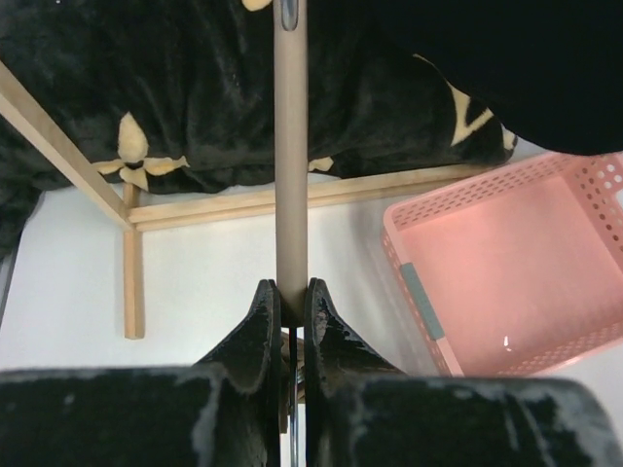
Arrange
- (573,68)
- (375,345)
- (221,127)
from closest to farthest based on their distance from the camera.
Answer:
(573,68) < (221,127) < (375,345)

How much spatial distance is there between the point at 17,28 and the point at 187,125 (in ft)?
0.553

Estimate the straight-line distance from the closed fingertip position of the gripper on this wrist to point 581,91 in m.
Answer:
0.216

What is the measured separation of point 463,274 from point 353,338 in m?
0.456

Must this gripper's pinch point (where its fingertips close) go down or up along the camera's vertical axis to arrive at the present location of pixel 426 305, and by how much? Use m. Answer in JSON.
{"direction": "down", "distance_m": 0.052}

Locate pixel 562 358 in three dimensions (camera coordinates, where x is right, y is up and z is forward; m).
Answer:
(0.249, -0.124, 0.421)

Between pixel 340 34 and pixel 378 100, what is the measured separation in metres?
0.072

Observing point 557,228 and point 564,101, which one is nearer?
point 564,101

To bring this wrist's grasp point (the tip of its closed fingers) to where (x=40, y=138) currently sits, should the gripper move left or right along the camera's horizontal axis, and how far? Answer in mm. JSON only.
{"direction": "left", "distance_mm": 199}

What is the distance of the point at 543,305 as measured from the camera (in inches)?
19.82

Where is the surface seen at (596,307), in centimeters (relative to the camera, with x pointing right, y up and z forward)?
(33.9, -8.9, 50.5)

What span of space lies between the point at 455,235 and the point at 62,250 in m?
0.481

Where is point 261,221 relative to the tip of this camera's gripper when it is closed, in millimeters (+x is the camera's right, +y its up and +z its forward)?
(-57, 34, 378)

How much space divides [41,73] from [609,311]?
661 mm

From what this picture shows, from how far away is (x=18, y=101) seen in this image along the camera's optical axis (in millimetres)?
282

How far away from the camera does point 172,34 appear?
383 millimetres

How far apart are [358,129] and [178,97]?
0.185 m

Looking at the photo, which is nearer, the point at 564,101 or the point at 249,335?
the point at 249,335

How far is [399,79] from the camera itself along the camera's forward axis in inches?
16.03

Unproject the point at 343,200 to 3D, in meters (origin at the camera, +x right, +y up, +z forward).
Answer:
(0.039, 0.041, 0.528)

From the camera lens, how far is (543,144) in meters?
0.290

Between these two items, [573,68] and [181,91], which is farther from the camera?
[181,91]

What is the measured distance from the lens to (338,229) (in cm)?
52.7

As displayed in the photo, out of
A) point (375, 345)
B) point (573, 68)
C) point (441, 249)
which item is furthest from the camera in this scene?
point (441, 249)

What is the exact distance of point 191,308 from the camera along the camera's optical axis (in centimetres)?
48.5

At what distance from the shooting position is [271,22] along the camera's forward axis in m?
0.393

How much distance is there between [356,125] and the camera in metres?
0.442
